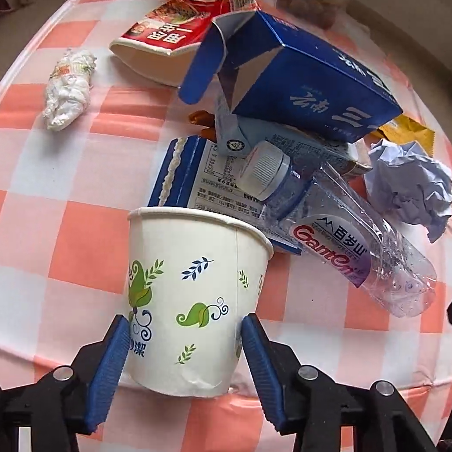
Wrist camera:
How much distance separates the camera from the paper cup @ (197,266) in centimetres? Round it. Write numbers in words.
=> Eleven centimetres
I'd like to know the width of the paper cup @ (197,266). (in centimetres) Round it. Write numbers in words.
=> Six centimetres
